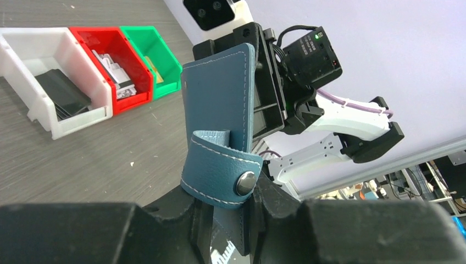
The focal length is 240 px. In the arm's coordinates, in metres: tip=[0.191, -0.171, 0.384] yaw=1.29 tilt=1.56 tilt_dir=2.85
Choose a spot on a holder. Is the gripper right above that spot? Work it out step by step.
Holder: pixel (217, 99)
Going straight down, the gripper lands at: (54, 256)
Gap right in the image ≈ -0.036 m, after correcting for the viewing angle (in raw pixels, the point is right of the landing spot)
Gap up in the image ≈ 0.007 m
Image right, in the arm's axes = (cos(yaw), sin(yaw)) = (cos(1.29), sin(1.29)) = (0.277, 0.961)
Image up, in the arm's axes = (-sin(yaw), cos(yaw)) = (-0.961, 0.277)
Move = gap right · image right + gap up · image up = -0.036 · (0.277, 0.961) + 0.007 · (-0.961, 0.277) = (-0.017, -0.033) m
Goal = tip + move = (0.191, -0.171) + (-0.017, -0.033) = (0.174, -0.204) m
Length of the move = √((-0.017)² + (-0.033)²) = 0.037 m
Lined up (within 0.02 m)? 0.037 ≥ 0.02, so no
